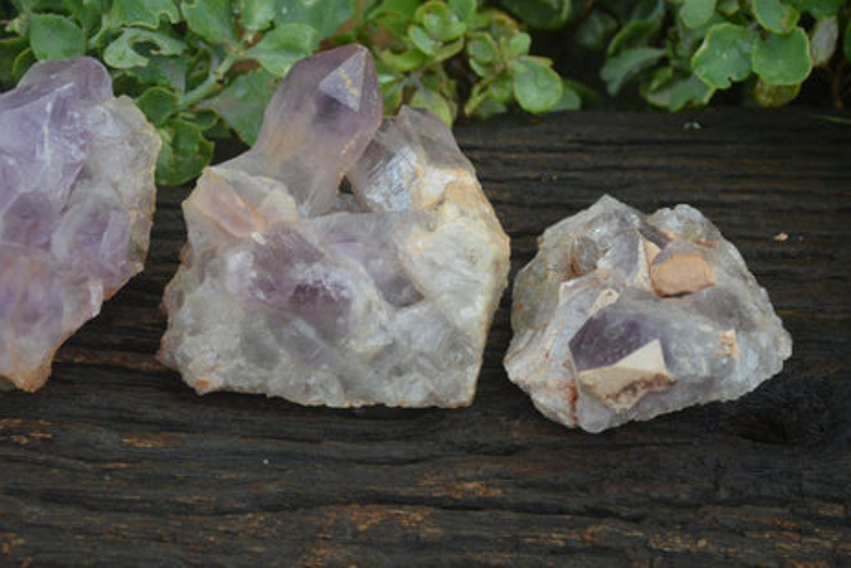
### Does the white quartz matrix at (638, 318) surpass 3.5 in in width?
[A] No [B] Yes
A

### Tell me the distance from the viewpoint to the white quartz matrix at (638, 318).
[A] 5.7 in [B] 10.2 in [C] 18.5 in [D] 3.1 in
C

